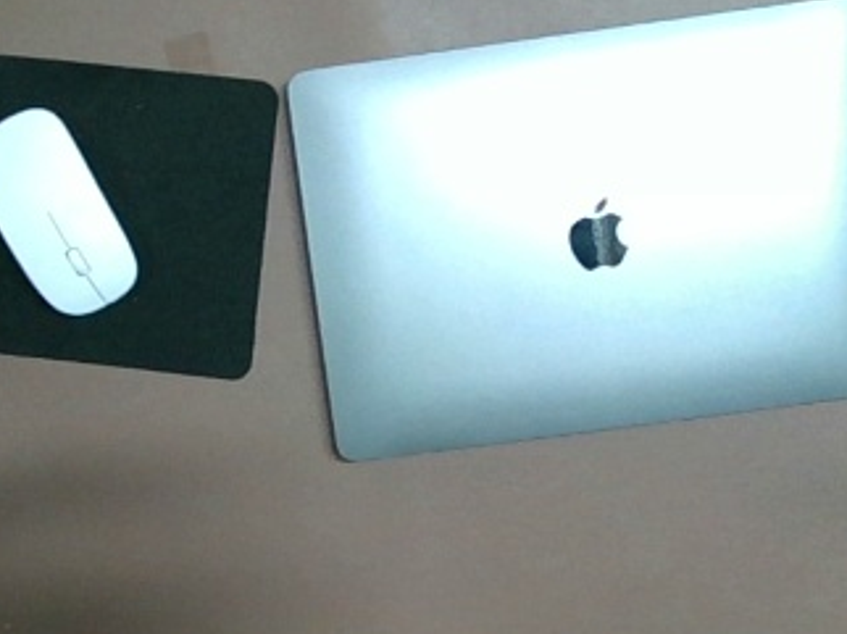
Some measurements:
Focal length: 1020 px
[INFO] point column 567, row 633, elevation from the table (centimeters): 0
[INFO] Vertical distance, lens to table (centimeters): 56
